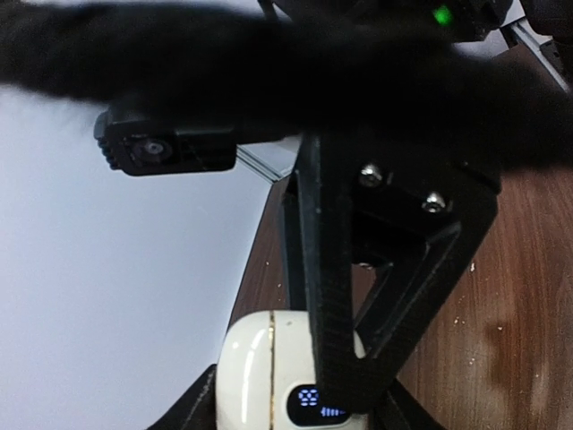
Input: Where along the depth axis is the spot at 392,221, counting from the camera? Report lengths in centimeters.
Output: approximately 8.9 centimeters
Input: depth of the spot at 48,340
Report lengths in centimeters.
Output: approximately 40.8 centimeters
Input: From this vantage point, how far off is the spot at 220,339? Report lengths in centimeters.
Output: approximately 63.5 centimeters
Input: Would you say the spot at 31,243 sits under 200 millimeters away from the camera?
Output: no
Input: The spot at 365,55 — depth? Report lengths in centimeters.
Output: approximately 7.8 centimeters
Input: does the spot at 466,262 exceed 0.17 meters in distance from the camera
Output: no
